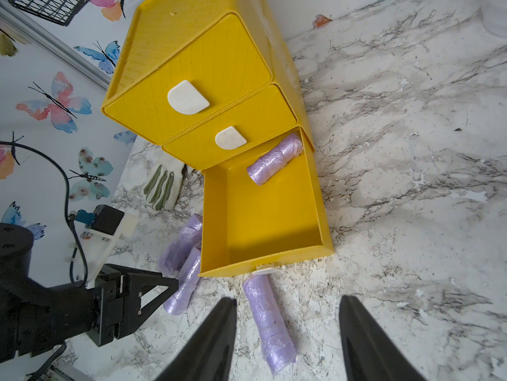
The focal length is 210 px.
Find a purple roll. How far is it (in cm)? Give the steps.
Pixel: (279, 351)
Opposite edges: (257, 327), (282, 318)
Size in the image = √((282 - 257)² + (327 - 318)²) = 27 px
Real size ≈ 3.3 cm
Distance = focal length × real size / size in the image = 210 × 3.3 / 27 = 25.7 cm
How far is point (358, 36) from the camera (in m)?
0.415
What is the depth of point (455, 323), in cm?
21.5
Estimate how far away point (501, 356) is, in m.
0.194
